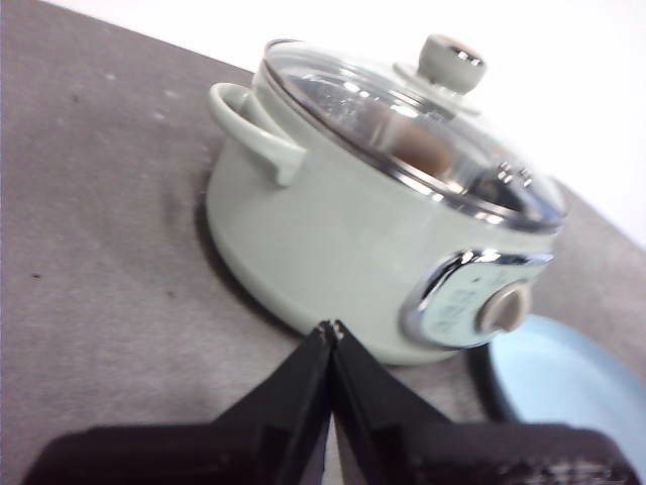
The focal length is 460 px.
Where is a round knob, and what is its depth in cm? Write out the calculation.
Location: (449, 65)
Edge pixels: (422, 51), (480, 80)
Span in pixels = √((480 − 422)² + (80 − 51)²) = 65 px
True span ≈ 4.2 cm
Distance = focal length × true span / span in pixels = 460 × 4.2 / 65 = 29.7 cm
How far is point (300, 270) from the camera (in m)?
0.264
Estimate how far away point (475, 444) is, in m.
0.054
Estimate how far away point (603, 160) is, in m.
1.166
